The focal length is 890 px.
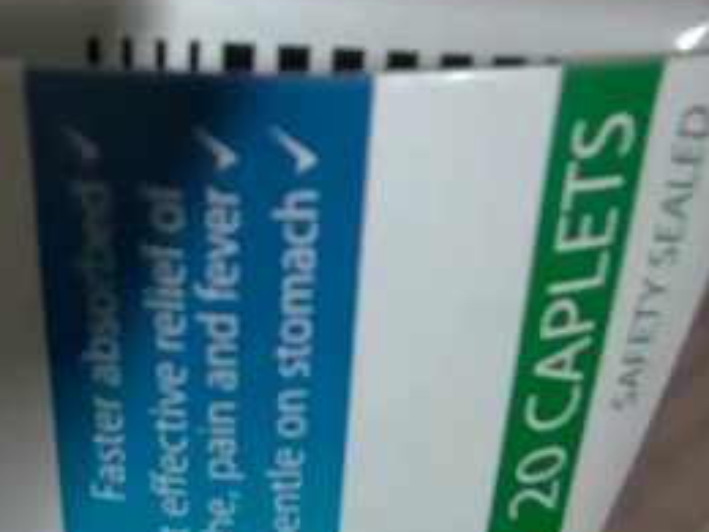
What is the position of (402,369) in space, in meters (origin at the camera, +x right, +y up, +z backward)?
(0.003, -0.006, -0.052)

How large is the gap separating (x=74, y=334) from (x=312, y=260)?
1.4 centimetres

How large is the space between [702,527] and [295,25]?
0.533ft

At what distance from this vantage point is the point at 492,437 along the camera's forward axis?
56 millimetres

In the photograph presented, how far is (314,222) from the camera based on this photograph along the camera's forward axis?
1.84 inches

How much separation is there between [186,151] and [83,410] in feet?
0.057

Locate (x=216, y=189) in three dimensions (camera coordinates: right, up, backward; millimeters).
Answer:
(-7, 4, -45)

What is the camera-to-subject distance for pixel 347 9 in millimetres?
45

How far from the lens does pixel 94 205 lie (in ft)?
0.147

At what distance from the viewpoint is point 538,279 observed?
0.051 meters

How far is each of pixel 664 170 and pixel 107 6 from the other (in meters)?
0.031

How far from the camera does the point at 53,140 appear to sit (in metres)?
0.043

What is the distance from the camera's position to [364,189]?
0.046m

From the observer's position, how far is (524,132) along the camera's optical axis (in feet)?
0.154

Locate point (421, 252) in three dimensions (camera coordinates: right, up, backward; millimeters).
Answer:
(3, 1, -49)

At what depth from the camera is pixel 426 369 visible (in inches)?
2.07
